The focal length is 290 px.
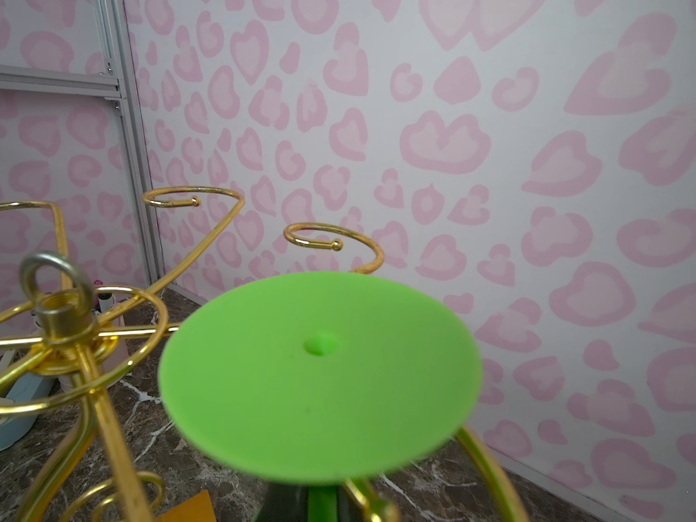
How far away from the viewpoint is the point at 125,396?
406 millimetres

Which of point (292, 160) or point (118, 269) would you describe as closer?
point (292, 160)

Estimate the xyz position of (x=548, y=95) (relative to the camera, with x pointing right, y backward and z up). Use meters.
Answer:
(0.198, -0.316, 0.156)

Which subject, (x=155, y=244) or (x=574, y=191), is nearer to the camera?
(x=574, y=191)

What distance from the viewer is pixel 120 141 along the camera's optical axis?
557mm

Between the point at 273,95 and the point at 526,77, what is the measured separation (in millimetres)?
321

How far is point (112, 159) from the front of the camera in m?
0.553

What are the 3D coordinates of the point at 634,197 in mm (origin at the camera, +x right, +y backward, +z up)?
(275, -315, 58)

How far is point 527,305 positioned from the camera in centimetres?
38.3

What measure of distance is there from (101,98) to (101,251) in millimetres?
288

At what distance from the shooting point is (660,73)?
11.19 inches

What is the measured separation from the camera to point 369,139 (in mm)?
399

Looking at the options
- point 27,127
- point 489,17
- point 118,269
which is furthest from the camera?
point 118,269

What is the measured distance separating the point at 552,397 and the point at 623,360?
0.088 meters

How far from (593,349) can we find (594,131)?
227 mm

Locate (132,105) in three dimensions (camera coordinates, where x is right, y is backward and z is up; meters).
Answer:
(-0.426, -0.536, 0.288)

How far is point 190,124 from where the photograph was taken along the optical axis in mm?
513

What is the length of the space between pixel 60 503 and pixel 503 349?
554 mm

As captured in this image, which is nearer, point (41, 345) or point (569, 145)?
point (41, 345)

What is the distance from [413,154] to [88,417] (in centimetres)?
38.1

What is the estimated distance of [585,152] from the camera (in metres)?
0.319

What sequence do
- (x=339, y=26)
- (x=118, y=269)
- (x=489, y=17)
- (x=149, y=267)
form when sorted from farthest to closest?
(x=149, y=267) → (x=118, y=269) → (x=339, y=26) → (x=489, y=17)

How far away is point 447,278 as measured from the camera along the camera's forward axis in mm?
413
